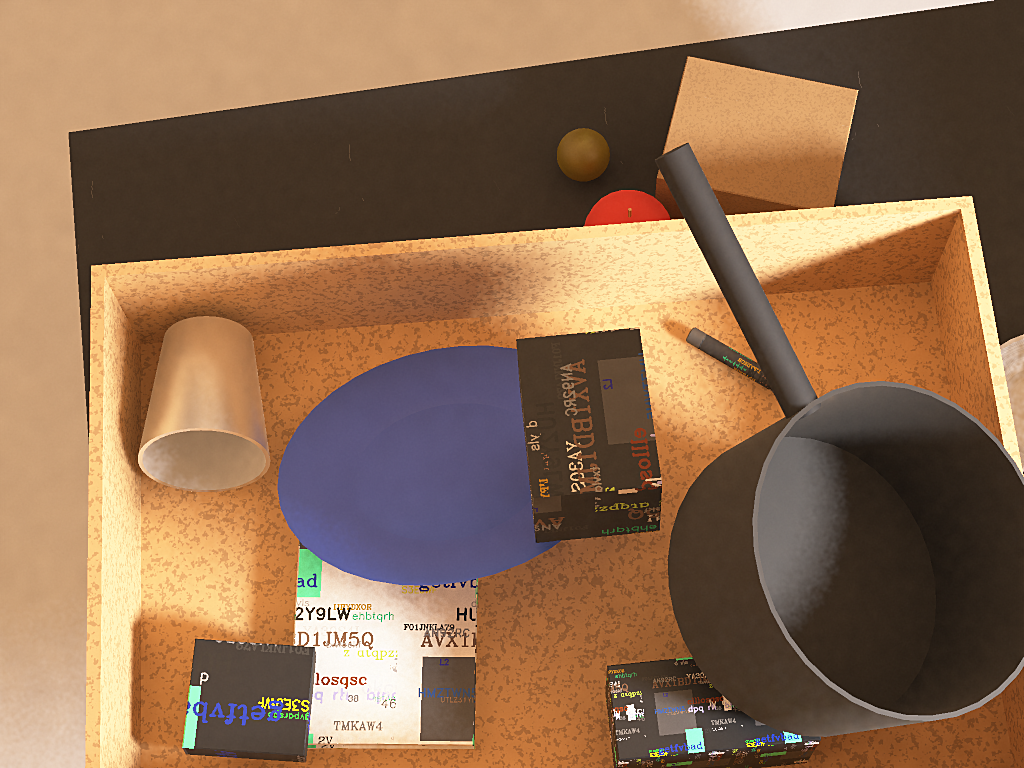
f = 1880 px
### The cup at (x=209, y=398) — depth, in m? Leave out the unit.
1.28

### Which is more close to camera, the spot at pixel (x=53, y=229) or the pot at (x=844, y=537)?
pot at (x=844, y=537)

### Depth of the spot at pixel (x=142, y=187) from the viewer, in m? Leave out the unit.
1.44

